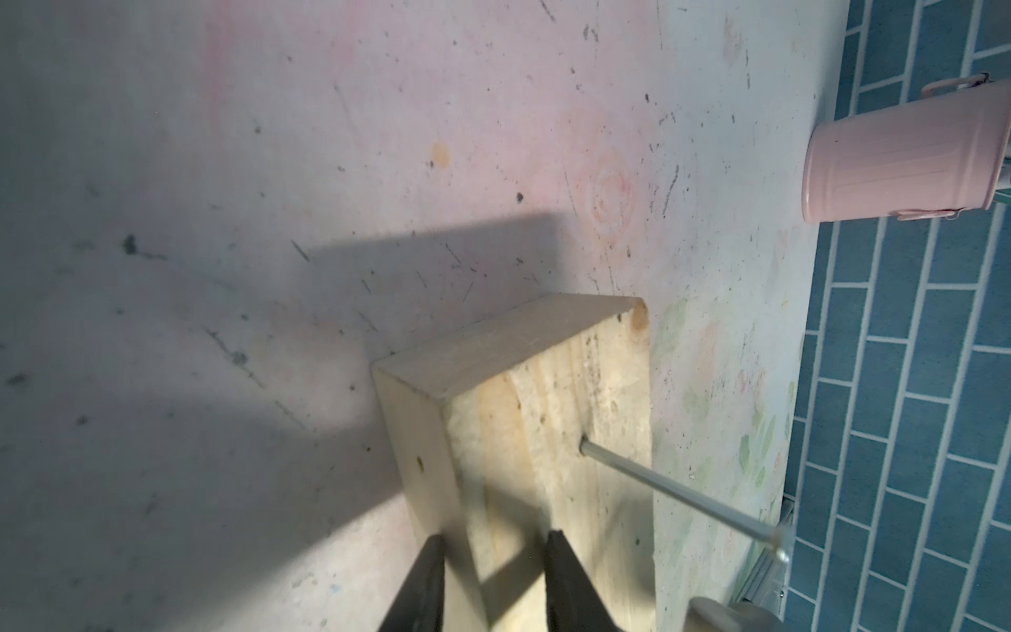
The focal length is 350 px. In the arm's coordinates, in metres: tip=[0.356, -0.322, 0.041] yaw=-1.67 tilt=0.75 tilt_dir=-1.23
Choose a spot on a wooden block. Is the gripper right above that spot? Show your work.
Wooden block: pixel (493, 398)
Where the gripper would land: (494, 539)
Error right in the picture: about -0.009 m
Error up in the picture: about 0.041 m
Picture right, in the arm's axes = (cos(yaw), sin(yaw)) = (cos(-1.67), sin(-1.67)) = (-0.099, -0.995)
Picture up, in the arm's axes = (-sin(yaw), cos(yaw)) = (0.995, -0.099)
Move = error right * picture right + error up * picture up = -0.009 * (-0.099, -0.995) + 0.041 * (0.995, -0.099) = (0.042, 0.005) m
Target = tip + move = (0.356, -0.322) + (0.042, 0.005) = (0.398, -0.317) m
Distance to move = sqrt(0.042^2 + 0.005^2) = 0.042 m
Lined up (within 0.02 m)? 0.042 >= 0.02, so no
